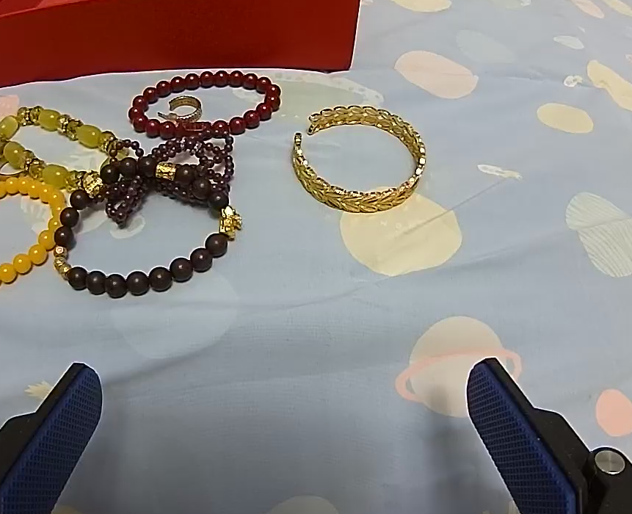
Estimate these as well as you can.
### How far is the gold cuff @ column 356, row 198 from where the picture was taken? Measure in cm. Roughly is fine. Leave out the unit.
17

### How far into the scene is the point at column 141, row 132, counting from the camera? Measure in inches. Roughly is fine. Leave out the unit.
8

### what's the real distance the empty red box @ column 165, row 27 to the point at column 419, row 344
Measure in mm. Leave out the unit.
186

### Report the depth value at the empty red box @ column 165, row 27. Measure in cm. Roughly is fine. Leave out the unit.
20

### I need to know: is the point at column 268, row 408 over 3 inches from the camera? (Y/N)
Y

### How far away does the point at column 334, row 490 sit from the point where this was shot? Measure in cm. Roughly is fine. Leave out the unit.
12

